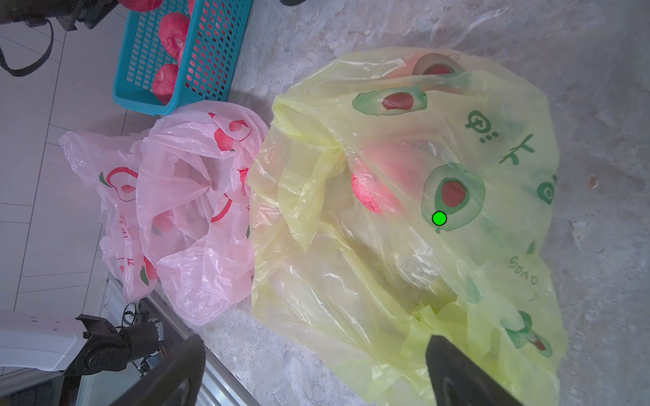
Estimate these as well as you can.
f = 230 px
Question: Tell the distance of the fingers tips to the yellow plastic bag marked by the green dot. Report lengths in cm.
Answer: approx. 10.8cm

